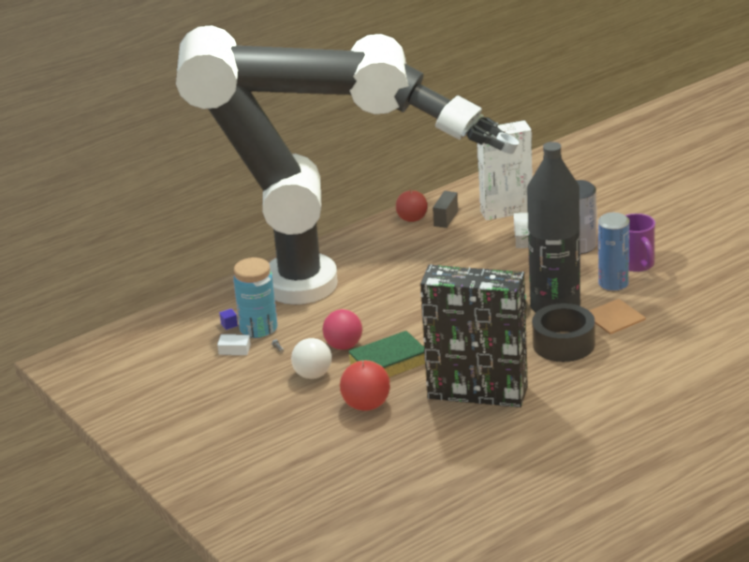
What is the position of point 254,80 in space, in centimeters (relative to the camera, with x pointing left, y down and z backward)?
(20.1, -33.6, -324.3)

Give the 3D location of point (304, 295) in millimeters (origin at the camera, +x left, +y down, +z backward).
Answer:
(123, 25, -3409)

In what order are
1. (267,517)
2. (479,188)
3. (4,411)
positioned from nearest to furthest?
(267,517) < (479,188) < (4,411)

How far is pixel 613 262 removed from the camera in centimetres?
335.6

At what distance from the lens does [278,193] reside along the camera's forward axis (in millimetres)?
3312

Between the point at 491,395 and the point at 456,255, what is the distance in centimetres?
47.3

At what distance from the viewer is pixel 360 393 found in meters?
3.094

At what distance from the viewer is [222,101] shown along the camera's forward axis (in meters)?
3.216

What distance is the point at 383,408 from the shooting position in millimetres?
3141

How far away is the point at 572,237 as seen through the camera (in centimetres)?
325.9

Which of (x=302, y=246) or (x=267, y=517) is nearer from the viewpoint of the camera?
(x=267, y=517)

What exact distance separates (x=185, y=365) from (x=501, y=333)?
0.572 meters

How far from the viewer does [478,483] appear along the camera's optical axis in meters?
2.959

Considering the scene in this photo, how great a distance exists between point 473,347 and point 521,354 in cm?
7.6

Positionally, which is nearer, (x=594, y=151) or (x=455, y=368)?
(x=455, y=368)

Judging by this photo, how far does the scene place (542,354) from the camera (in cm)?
323.0

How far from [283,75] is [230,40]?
106 mm
